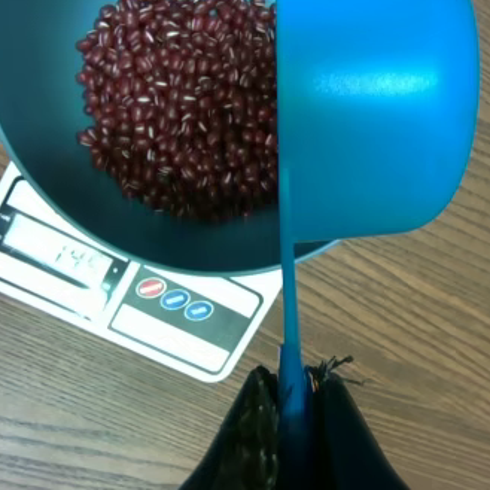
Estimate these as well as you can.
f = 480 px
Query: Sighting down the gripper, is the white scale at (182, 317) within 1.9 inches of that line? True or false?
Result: false
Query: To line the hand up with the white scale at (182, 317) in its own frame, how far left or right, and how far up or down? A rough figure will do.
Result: 0.07 meters to the left, then 0.09 meters down
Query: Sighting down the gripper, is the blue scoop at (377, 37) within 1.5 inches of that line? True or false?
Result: false
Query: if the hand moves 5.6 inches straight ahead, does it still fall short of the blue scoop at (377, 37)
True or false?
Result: false
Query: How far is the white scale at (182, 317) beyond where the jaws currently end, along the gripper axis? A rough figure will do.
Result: 0.15 meters
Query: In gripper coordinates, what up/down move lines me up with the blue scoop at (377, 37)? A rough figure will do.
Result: 0.06 meters up
